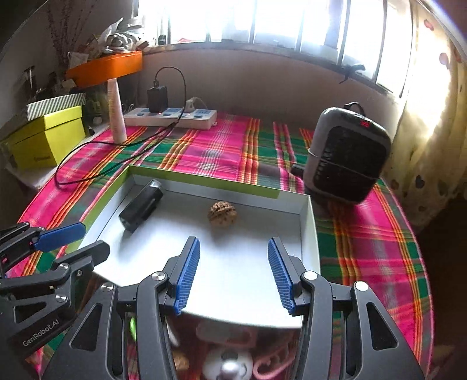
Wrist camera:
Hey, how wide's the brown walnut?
1.1 inches
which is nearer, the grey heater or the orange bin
the grey heater
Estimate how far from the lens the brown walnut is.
7.4 inches
